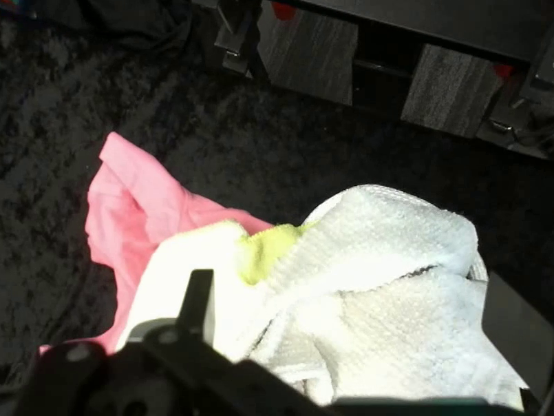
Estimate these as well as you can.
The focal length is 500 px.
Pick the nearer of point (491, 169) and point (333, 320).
Should be point (333, 320).

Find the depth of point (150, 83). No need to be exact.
Roughly 44 centimetres.

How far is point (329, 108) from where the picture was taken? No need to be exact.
Around 41 centimetres.

